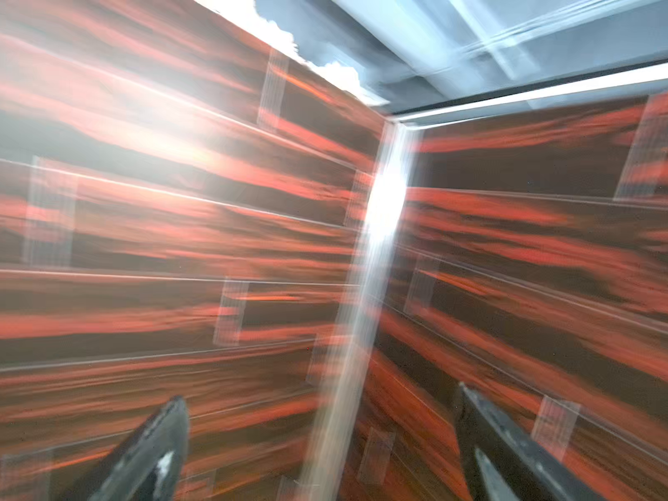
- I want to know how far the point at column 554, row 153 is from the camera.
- Approximately 0.379 m
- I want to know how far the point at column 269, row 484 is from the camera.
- Approximately 0.595 m
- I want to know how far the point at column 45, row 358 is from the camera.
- Approximately 0.324 m
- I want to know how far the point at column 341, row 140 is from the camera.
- Approximately 0.502 m
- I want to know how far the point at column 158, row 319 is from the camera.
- Approximately 0.390 m
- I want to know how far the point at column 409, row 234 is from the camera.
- Approximately 0.553 m
